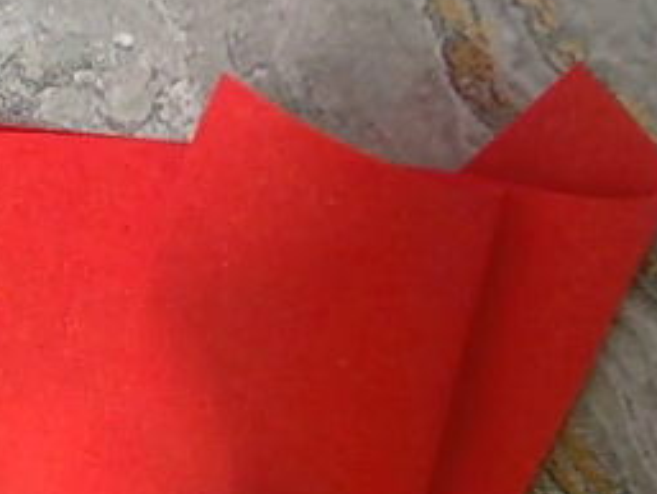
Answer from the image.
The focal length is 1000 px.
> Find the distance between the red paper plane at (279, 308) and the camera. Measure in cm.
8.4 centimeters.
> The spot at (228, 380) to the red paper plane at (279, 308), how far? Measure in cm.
0.9 centimeters.
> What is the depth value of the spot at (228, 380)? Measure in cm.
8.8 centimeters.
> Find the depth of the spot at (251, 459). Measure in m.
0.089 meters.
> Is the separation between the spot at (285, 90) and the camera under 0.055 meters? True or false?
False.
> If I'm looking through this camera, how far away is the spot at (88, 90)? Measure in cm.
9.2 centimeters.
